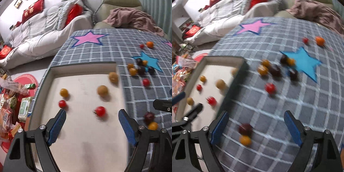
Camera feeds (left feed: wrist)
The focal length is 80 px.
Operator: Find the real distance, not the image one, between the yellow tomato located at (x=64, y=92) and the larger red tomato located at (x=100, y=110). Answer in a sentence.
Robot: I'd say 100 mm.
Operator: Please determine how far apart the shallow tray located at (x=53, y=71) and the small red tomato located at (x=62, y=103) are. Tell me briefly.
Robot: Around 129 mm, point to point.
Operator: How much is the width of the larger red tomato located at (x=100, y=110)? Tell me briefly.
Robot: Roughly 21 mm.
